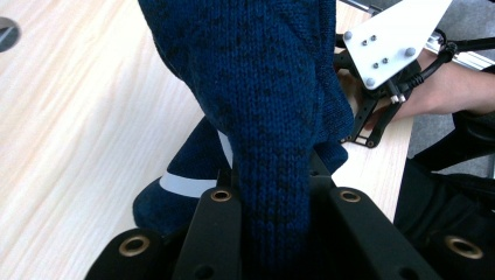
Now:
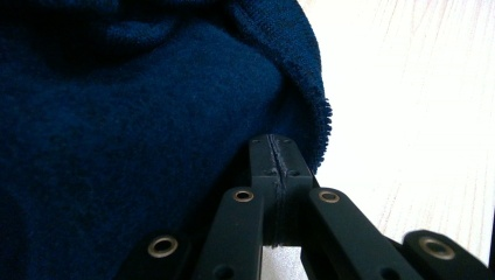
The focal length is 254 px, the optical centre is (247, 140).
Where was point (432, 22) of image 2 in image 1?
[357, 173]
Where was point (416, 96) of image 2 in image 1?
hidden
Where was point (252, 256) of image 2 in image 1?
on the gripper
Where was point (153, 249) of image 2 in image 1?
on the gripper
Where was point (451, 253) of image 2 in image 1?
on the gripper
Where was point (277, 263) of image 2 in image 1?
out of view
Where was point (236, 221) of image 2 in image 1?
on the gripper
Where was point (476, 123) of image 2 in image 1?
hidden
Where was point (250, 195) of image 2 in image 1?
on the gripper
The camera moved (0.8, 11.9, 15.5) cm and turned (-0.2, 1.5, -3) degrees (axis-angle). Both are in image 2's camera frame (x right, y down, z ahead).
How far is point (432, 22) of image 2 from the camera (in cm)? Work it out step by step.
Match in image 1: (357, 173)
Lens distortion: small
Corrected for the turn = (357, 173) rotated by (0.2, -1.5, 3) degrees = (347, 177)
Shift in y = 177 − 22 = 155 px
Pixels from centre = 177 − 140 = 37 px
Depth = (focal length × move down − pixels from centre × move ahead) ÷ shift = (254 × 11.9 − 37 × 15.5) ÷ 155 = (3022.6 − 573.5) ÷ 155 = 2449.1 ÷ 155 = 15.8 cm
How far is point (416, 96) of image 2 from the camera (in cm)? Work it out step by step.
Match in image 1: hidden, so can't triangulate
Depth by eye ≈ 14.1 cm
